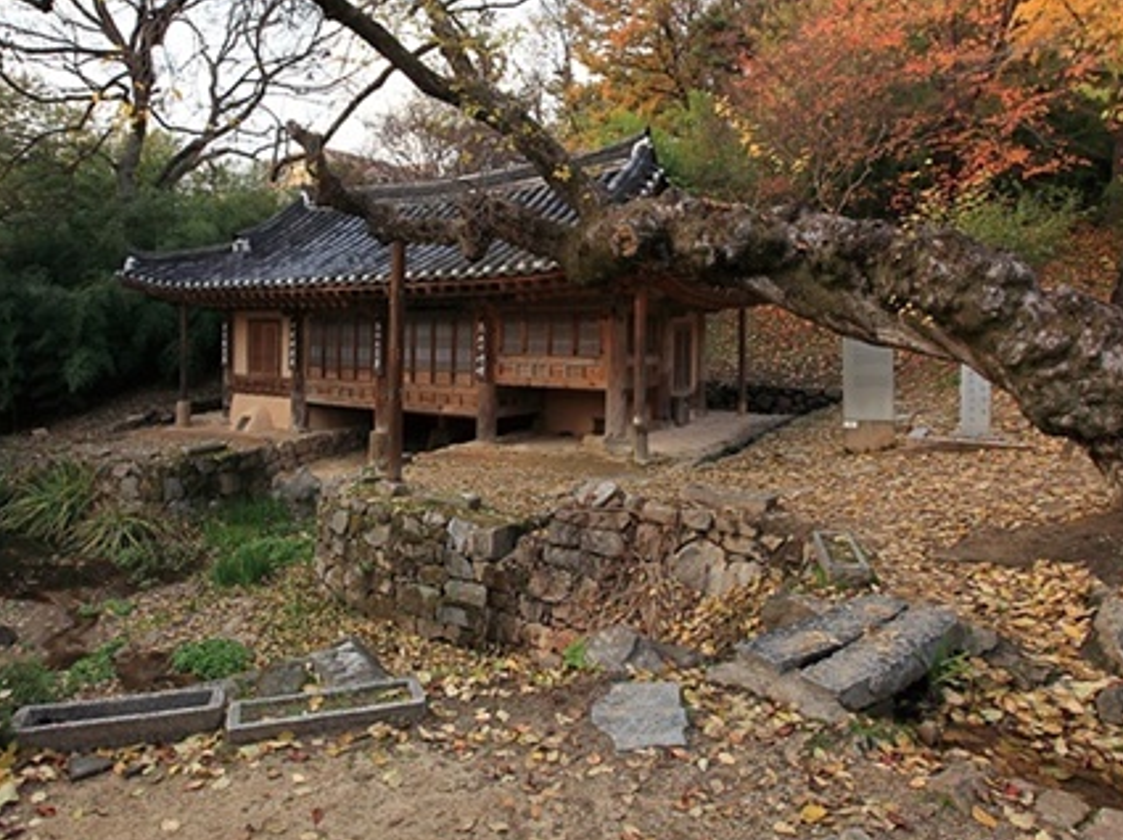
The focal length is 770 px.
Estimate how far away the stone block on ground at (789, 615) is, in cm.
444.5
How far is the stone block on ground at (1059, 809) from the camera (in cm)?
252.7
